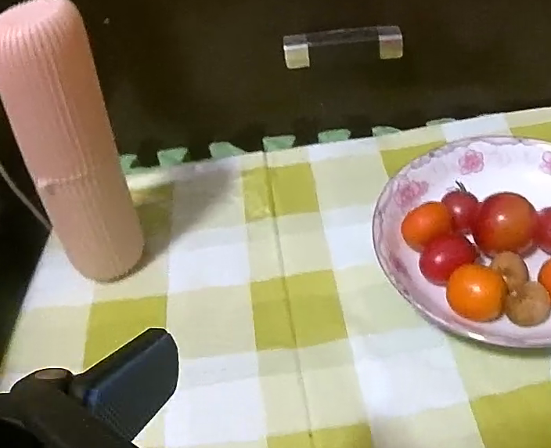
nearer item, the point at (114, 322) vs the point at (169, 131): The point at (114, 322)
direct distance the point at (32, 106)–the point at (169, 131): 19.8 cm
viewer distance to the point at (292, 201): 43.5 cm
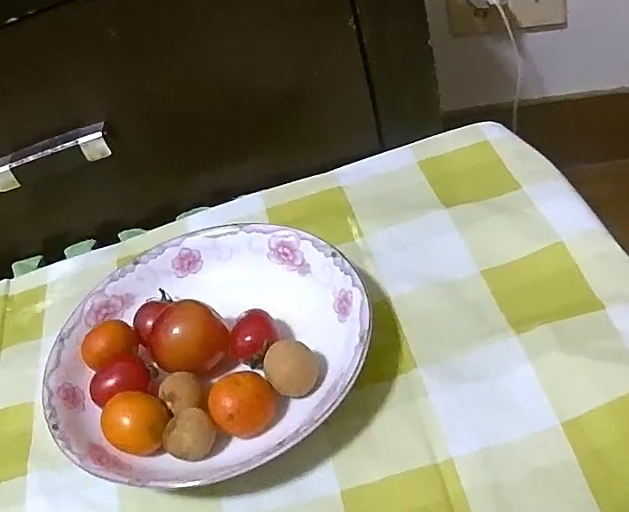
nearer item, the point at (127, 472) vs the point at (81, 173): The point at (127, 472)
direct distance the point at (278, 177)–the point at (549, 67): 58.1 cm
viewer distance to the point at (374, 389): 33.6 cm
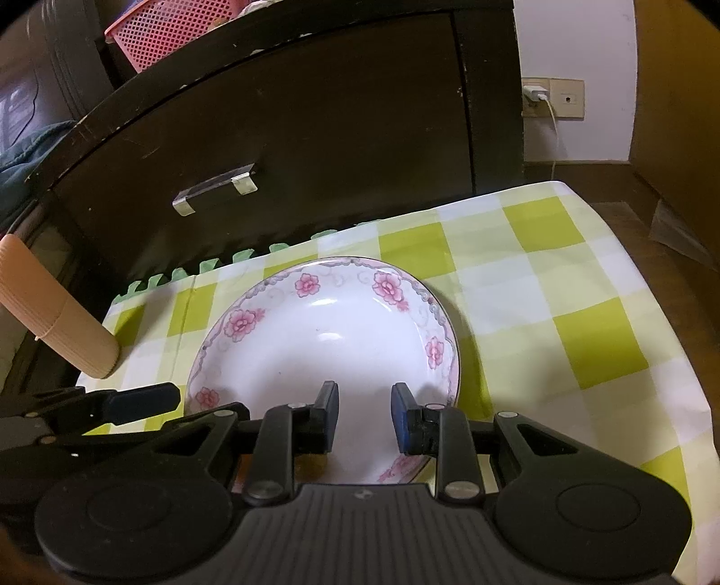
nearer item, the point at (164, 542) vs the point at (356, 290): The point at (164, 542)
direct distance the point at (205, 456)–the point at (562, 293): 22.9 cm
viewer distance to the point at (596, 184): 62.3 cm
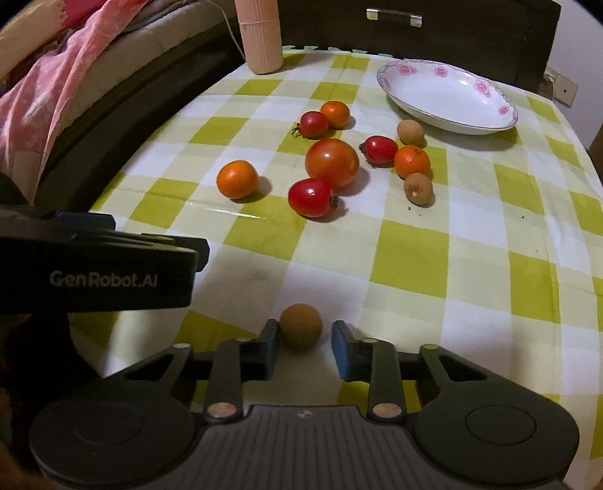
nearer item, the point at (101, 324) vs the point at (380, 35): The point at (101, 324)
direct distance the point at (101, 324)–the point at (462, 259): 28.6 cm
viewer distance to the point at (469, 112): 27.3 cm
